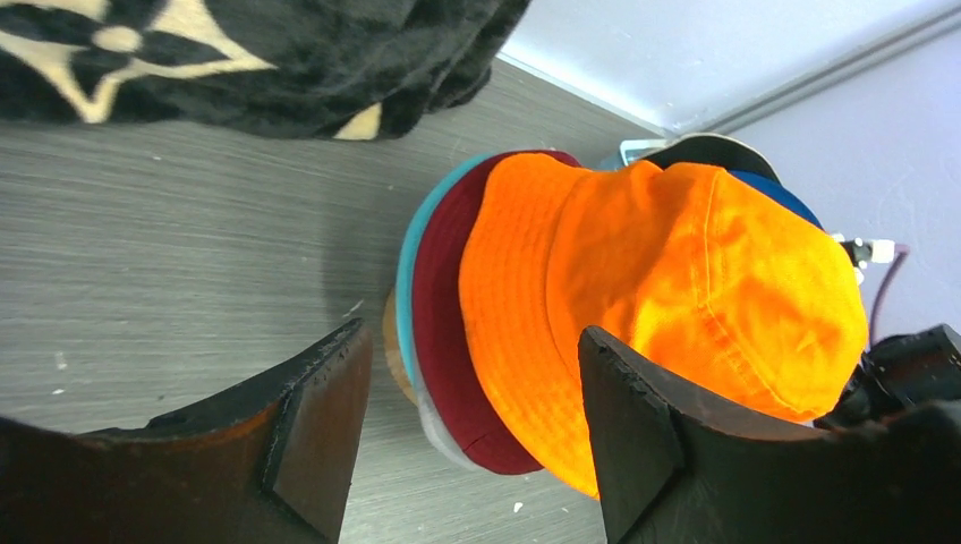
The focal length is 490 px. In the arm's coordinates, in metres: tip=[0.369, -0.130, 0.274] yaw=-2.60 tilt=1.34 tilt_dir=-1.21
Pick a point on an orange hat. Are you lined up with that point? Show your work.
Orange hat: pixel (648, 252)
Going straight down, the gripper lands at: (247, 416)
Gap right in the image ≈ 0.103 m
Gap up in the image ≈ 0.058 m
Image right, in the arm's axes = (cos(yaw), sin(yaw)) = (cos(-2.60), sin(-2.60)) = (-0.857, -0.516)
Image up, in the arm's axes = (-sin(yaw), cos(yaw)) = (0.516, -0.857)
Move = gap right × image right + gap up × image up = 0.103 × (-0.857, -0.516) + 0.058 × (0.516, -0.857) = (-0.058, -0.103) m
Target = tip + move = (0.369, -0.130) + (-0.058, -0.103) = (0.311, -0.233) m
Distance to move = √((-0.058)² + (-0.103)²) = 0.118 m
Lined up (within 0.02 m)? 0.118 ≥ 0.02, so no
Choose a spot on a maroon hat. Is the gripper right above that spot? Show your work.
Maroon hat: pixel (492, 448)
Going straight down, the gripper lands at: (247, 416)
Gap right in the image ≈ 0.127 m
Gap up in the image ≈ -0.020 m
Image right, in the arm's axes = (cos(yaw), sin(yaw)) = (cos(-2.60), sin(-2.60)) = (-0.857, -0.516)
Image up, in the arm's axes = (-sin(yaw), cos(yaw)) = (0.516, -0.857)
Move = gap right × image right + gap up × image up = 0.127 × (-0.857, -0.516) + (-0.020) × (0.516, -0.857) = (-0.119, -0.048) m
Target = tip + move = (0.369, -0.130) + (-0.119, -0.048) = (0.250, -0.178) m
Distance to move = √((-0.119)² + (-0.048)²) = 0.128 m
Lined up (within 0.02 m)? 0.128 ≥ 0.02, so no
